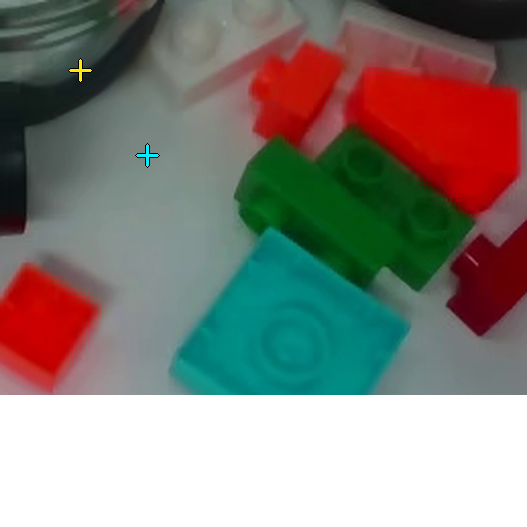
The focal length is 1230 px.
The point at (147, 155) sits 23.9 cm from the camera.
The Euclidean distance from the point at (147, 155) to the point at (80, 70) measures 3.2 cm.
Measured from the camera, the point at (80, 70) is 21.1 cm away.
